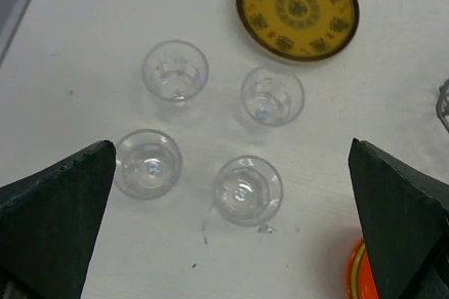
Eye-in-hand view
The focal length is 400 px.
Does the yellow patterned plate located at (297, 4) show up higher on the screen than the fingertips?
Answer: yes
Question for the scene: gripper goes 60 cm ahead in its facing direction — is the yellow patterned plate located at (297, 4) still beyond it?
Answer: no
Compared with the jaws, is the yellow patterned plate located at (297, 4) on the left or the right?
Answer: right
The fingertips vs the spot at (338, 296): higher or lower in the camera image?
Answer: higher
